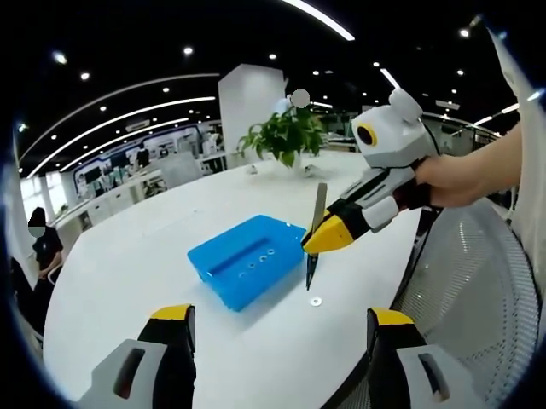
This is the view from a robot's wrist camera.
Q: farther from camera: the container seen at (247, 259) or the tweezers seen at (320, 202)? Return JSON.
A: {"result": "container"}
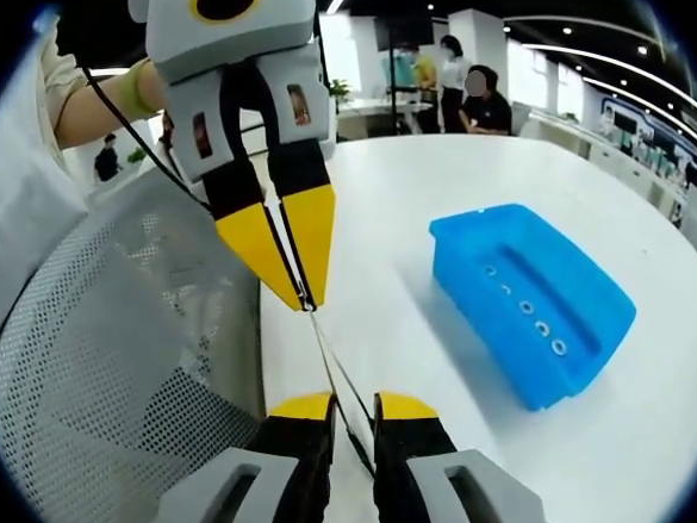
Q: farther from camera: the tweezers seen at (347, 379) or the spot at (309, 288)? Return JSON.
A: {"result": "tweezers seen at (347, 379)"}
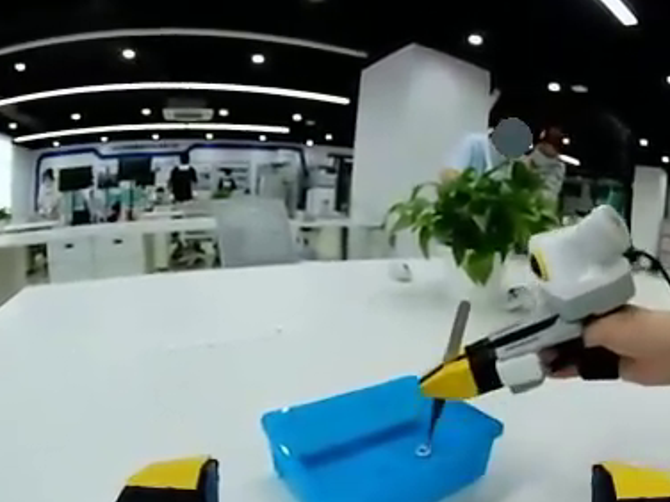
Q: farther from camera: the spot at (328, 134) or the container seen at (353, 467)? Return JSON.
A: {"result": "spot at (328, 134)"}
